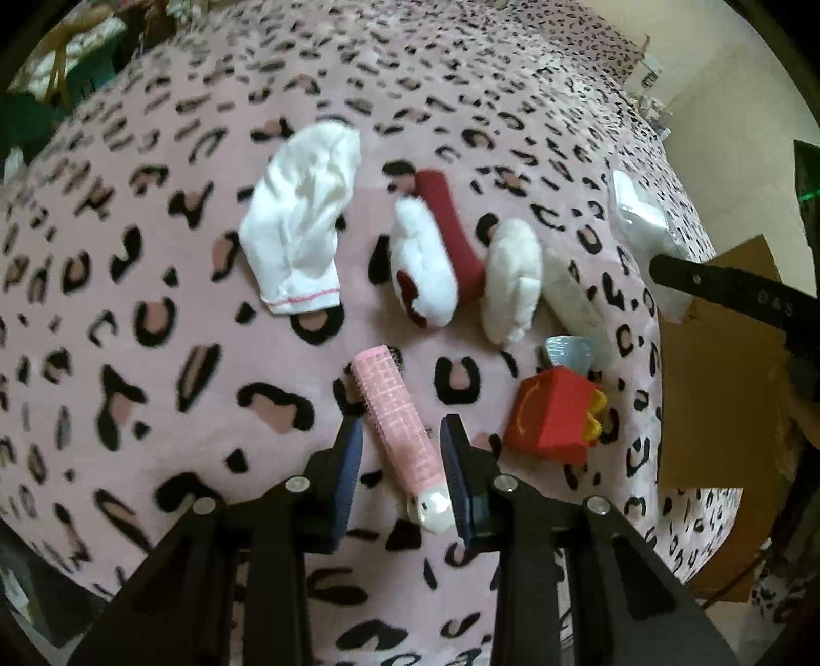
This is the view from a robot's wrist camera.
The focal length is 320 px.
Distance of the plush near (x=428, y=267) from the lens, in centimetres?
17.0 cm
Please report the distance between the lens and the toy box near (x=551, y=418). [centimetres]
16.4 cm
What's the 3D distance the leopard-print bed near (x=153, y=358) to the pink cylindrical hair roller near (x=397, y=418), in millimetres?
154 mm
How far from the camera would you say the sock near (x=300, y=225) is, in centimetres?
15.6 cm
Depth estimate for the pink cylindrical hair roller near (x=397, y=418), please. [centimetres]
17.0 cm
